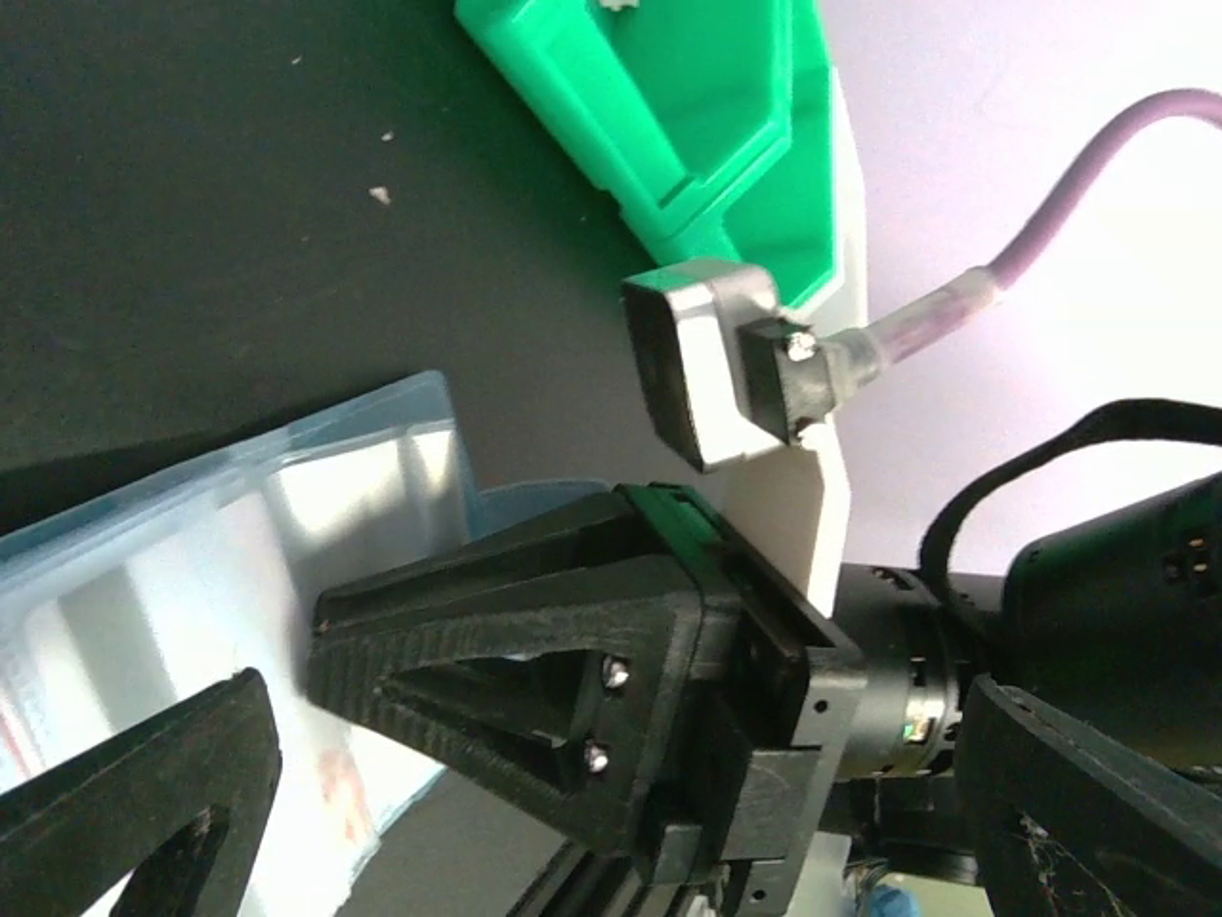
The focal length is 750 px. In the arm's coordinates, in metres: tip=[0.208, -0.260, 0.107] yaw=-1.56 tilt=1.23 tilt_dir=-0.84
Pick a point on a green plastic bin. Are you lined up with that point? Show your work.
Green plastic bin: pixel (690, 106)
Where the gripper would land if it went straight down: (176, 694)
Gap right in the picture: about 0.164 m
Gap up in the picture: about 0.227 m
Picture right, in the arm's axes = (cos(yaw), sin(yaw)) = (cos(-1.56), sin(-1.56)) = (0.011, -1.000)
Picture up, in the arm's axes = (-sin(yaw), cos(yaw)) = (1.000, 0.011)
Move = gap right * picture right + gap up * picture up = 0.164 * (0.011, -1.000) + 0.227 * (1.000, 0.011) = (0.229, -0.162) m
New position = tip + move = (0.208, -0.260) + (0.229, -0.162) = (0.437, -0.422) m
Length of the move = sqrt(0.229^2 + (-0.162)^2) = 0.281 m
Lined up (within 0.02 m)? 0.281 >= 0.02, so no
